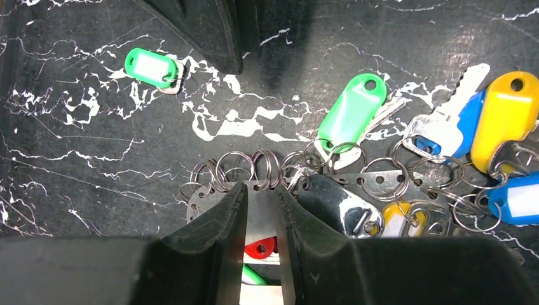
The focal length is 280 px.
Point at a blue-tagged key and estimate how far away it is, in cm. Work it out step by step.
Location: (513, 197)
Endpoints: (512, 178), (512, 223)
Span in pixels = 223 - 178 = 45 px
Real span ≈ 2.1 cm
Depth = focal length * real span / span in pixels = 280 * 2.1 / 45 = 13.1 cm
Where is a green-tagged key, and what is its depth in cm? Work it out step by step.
Location: (360, 101)
Endpoints: (326, 150), (377, 76)
Span in pixels = sqrt((377 - 326)^2 + (150 - 76)^2) = 90 px
Real span ≈ 4.8 cm
Depth = focal length * real span / span in pixels = 280 * 4.8 / 90 = 14.9 cm
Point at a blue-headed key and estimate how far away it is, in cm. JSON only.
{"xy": [438, 131], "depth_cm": 13.7}
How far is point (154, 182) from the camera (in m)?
0.202
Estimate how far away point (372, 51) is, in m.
0.152
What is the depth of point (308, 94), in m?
0.164
